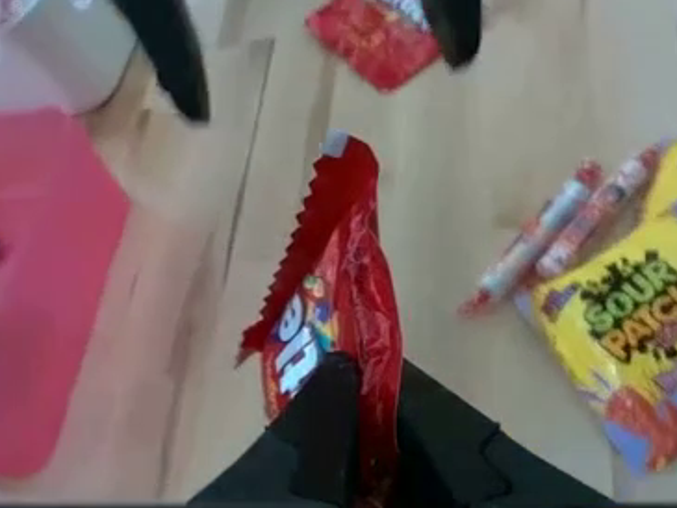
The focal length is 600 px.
- How much distance separates the camera from point x=395, y=436? Use a full sentence.
- The photo places point x=395, y=436 at a depth of 8.1 centimetres.
- What's the camera depth reading for point x=549, y=221? Use a full sentence.
- From the lens, point x=549, y=221 is about 26.0 centimetres away.
- Pick the farther one: point x=67, y=455 or point x=319, y=390. Use a full sentence.
- In this photo, of point x=67, y=455 and point x=319, y=390, the more distant one is point x=67, y=455.
- How far away does point x=186, y=280 sit from the point where this was shot? Use a full sentence.
- From where the picture was taken, point x=186, y=280 is about 31.4 centimetres away.
- What distance separates point x=264, y=91 from the camera? Use a full sentence.
- From the lens, point x=264, y=91 is about 36.0 centimetres away.
- Camera distance of point x=253, y=221? Use a full sentence.
- Point x=253, y=221 has a depth from the camera of 31.9 centimetres.
